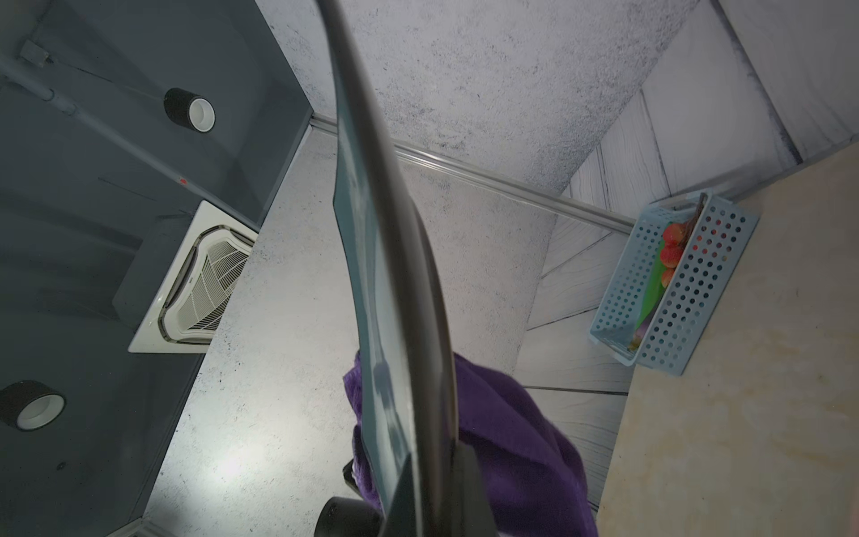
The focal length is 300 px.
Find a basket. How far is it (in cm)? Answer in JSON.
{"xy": [726, 224], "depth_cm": 44.5}
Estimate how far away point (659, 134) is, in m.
0.476
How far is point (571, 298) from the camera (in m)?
0.678
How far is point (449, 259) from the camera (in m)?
0.698
